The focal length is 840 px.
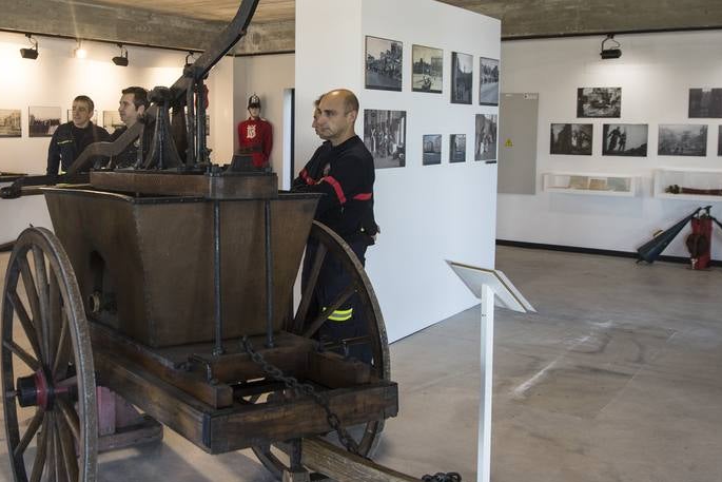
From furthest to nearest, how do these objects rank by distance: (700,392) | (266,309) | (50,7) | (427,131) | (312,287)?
1. (50,7)
2. (427,131)
3. (700,392)
4. (312,287)
5. (266,309)

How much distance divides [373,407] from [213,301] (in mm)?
738

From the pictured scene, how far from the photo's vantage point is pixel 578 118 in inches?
467

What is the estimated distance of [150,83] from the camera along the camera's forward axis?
12926 millimetres

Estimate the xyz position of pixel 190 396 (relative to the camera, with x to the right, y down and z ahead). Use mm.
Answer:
(-528, 477, 2579)

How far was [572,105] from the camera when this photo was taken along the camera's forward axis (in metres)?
11.9

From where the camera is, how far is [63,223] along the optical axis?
3.46 m

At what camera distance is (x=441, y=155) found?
7216 mm

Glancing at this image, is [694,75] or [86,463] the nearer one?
[86,463]

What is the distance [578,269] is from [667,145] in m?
2.19

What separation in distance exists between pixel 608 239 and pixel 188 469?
29.1ft

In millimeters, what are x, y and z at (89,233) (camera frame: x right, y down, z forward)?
(-1052, -28, 3191)

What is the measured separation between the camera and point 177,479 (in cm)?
391

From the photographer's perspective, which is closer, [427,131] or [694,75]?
[427,131]

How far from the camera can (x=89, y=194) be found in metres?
3.02

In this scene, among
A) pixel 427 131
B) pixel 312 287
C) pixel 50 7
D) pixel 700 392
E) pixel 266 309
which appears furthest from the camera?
pixel 50 7

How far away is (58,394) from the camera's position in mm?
2989

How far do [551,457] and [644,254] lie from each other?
733cm

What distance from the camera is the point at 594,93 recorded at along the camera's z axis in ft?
38.4

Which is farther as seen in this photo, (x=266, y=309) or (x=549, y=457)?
(x=549, y=457)

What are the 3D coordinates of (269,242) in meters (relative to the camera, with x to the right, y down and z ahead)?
(-0.31, 0.00, 2.86)

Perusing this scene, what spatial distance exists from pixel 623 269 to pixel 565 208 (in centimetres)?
168

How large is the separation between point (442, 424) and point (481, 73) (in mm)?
4184
